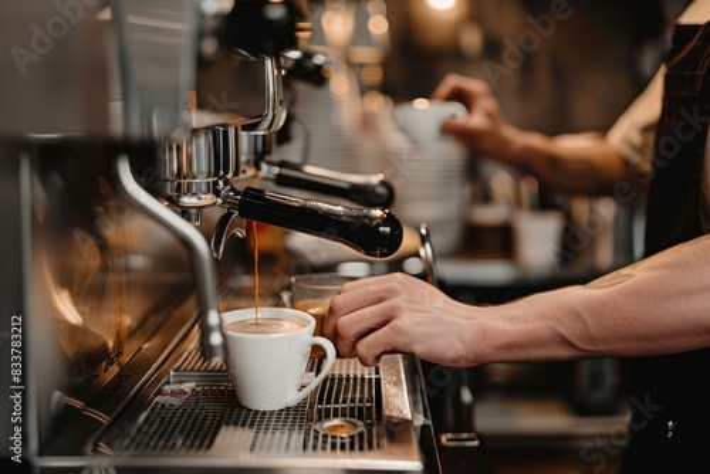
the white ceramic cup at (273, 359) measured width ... 0.08 m.
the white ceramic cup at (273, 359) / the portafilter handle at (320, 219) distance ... 0.11 m.
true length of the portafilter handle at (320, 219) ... 0.14 m.
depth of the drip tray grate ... 0.98 m.
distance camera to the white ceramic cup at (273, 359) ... 1.01 m.
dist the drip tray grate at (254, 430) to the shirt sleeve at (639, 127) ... 0.85 m.
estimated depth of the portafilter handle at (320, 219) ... 1.01 m.
